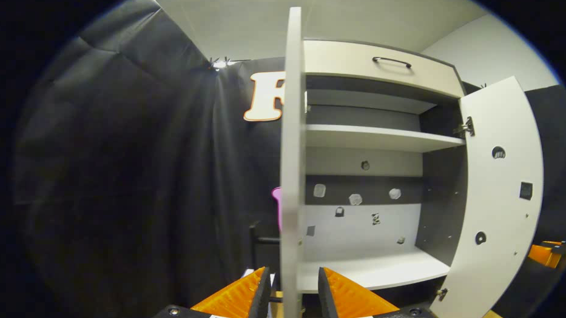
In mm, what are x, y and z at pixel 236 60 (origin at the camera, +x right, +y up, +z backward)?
(-265, 629, -928)

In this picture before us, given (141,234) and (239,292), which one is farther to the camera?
(141,234)

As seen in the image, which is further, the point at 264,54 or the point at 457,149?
the point at 264,54

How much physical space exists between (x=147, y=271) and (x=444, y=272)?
86.4 centimetres

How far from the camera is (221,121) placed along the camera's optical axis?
0.82 metres

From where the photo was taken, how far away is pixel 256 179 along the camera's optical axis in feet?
2.58

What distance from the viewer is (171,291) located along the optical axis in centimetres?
42.1

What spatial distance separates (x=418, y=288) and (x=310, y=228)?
487 millimetres

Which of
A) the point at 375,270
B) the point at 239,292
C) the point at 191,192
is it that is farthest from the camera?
the point at 191,192

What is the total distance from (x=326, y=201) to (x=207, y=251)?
53.6cm

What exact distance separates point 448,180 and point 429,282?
0.38 metres

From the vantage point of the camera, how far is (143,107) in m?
0.43

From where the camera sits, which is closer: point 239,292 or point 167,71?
point 239,292

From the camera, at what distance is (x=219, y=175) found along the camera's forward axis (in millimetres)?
777

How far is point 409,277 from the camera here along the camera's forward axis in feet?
1.16

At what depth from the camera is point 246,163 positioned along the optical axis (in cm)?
80.2

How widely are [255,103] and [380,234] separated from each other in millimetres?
796

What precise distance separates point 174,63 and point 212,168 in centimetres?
51.4

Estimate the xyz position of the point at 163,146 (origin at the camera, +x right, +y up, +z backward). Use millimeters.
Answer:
(-378, 59, -533)

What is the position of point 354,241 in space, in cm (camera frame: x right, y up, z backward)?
(25.4, -33.2, -59.6)

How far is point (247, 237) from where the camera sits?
2.440 feet

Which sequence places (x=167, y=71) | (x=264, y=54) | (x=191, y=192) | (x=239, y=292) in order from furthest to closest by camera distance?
(x=264, y=54) → (x=191, y=192) → (x=167, y=71) → (x=239, y=292)

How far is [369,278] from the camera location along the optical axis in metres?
0.40
